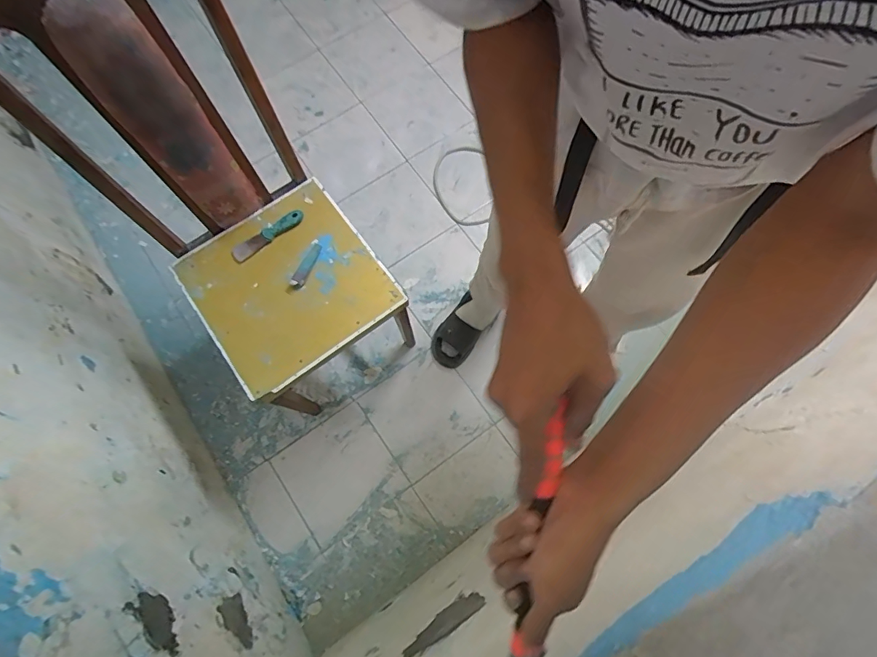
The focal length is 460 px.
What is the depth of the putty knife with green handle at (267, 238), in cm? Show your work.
Edges: (233, 258), (302, 211)
Actual size ≈ 19.5 cm
Apparent size = sqrt((302 - 233)^2 + (258 - 211)^2) = 83 px
Depth = focal length * actual size / apparent size = 460 * 19.5 / 83 = 108.1 cm
